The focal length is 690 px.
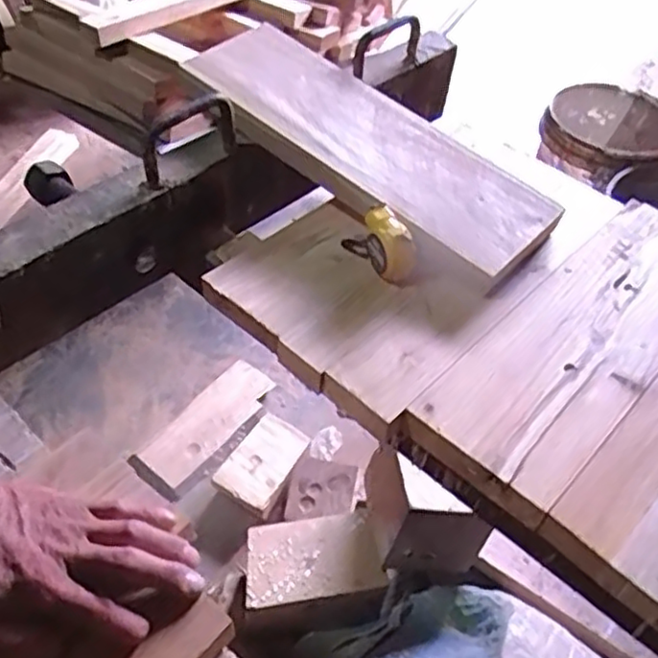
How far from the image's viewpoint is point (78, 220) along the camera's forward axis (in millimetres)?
670

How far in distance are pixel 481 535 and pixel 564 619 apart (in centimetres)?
16.7

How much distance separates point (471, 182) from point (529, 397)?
266 millimetres

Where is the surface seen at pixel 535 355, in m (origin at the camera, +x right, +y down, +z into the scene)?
(0.194, 0.025, 0.645)

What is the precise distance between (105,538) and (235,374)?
1.021 m

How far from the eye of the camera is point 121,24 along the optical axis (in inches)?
49.95

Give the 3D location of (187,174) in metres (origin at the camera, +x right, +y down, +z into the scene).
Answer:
(-0.152, -0.166, 0.739)

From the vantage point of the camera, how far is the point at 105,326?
155.0 centimetres

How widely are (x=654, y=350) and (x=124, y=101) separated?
0.984 meters

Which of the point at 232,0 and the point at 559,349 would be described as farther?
the point at 232,0

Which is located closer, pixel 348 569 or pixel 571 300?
pixel 571 300

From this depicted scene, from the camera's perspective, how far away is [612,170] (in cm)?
161.2

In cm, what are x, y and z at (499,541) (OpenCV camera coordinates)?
(27.2, 34.0, 110.1)

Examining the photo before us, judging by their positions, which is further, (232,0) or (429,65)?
(232,0)

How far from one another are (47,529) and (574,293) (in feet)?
1.763

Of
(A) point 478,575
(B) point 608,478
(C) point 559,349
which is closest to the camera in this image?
(B) point 608,478

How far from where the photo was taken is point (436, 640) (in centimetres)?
97.5

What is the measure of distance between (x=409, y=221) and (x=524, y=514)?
0.305m

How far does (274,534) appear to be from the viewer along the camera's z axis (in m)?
1.093

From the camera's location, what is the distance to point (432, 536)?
39.72 inches

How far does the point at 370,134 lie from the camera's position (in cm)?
77.2

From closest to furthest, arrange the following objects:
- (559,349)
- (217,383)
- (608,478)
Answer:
(608,478) → (559,349) → (217,383)

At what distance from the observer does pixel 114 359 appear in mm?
1508
